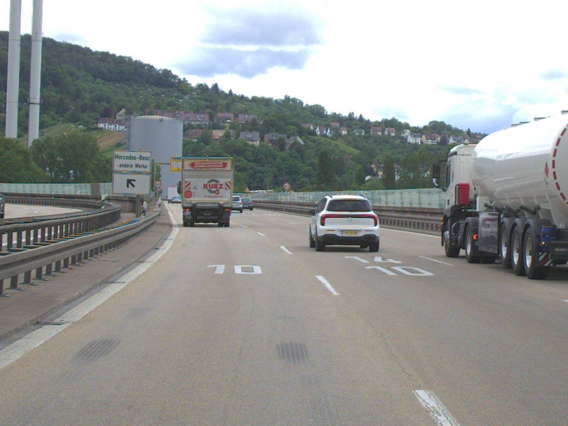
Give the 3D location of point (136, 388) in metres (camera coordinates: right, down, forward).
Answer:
(-1.22, 1.43, 12.26)

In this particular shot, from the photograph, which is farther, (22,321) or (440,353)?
(22,321)

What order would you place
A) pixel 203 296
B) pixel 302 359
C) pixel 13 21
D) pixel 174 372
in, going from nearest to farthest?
pixel 174 372
pixel 302 359
pixel 13 21
pixel 203 296

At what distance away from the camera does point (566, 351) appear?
51.9ft

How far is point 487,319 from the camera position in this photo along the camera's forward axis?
782 inches

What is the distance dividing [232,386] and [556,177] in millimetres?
17605

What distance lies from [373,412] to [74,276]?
1610 cm

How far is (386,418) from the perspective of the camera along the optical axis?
34.9ft

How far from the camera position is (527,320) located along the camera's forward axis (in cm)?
1989

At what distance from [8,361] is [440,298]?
11.2 m

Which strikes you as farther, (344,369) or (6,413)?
(344,369)

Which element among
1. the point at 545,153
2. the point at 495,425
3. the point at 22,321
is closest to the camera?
the point at 495,425

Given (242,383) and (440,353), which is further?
(440,353)

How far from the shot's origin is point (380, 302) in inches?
900

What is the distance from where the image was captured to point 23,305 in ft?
64.0

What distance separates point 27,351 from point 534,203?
59.8 feet

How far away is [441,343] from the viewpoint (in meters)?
16.5

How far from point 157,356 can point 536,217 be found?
18.7 m

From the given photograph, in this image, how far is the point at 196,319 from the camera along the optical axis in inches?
759

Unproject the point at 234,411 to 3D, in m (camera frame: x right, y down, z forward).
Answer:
(-0.37, 1.46, 11.04)

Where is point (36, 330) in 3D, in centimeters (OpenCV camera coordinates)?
(-287, 135, 1725)

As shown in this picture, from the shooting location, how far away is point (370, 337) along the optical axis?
1708 centimetres

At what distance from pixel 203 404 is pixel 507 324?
853 centimetres
